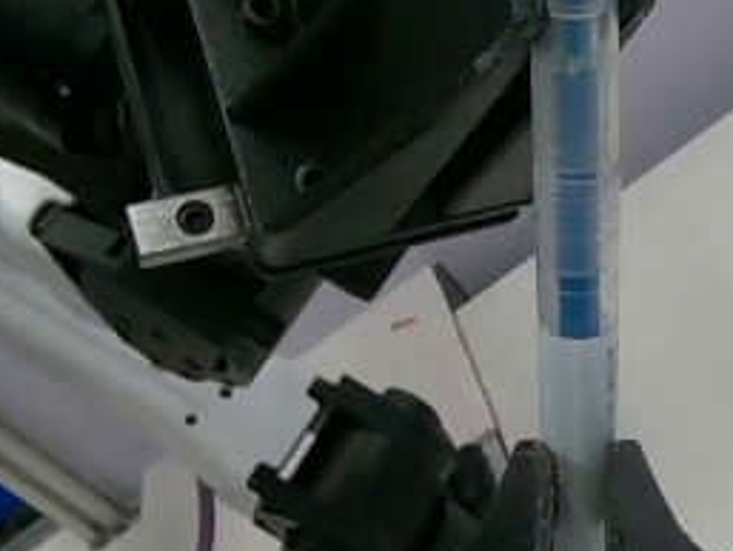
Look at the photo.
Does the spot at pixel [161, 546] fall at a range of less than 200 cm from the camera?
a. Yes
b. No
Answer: a
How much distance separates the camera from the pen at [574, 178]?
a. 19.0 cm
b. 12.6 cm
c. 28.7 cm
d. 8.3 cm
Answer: b
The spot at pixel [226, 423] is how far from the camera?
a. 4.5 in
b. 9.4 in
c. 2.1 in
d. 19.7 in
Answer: d
